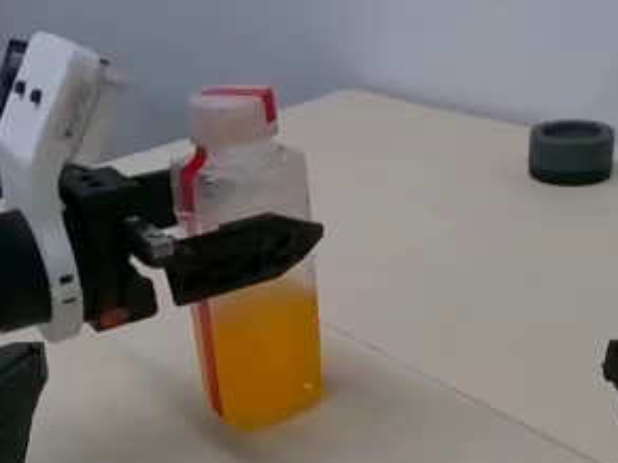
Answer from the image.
The estimate for the length of the white cap is 3.7 centimeters.
The estimated depth of the bottle from the camera is 39.2 centimeters.
In reality, the white cap is 2.4 centimeters wide.
The Euclidean distance from the white cap at x=226, y=113 to the bottle at x=260, y=353 measures 11.2 centimeters.
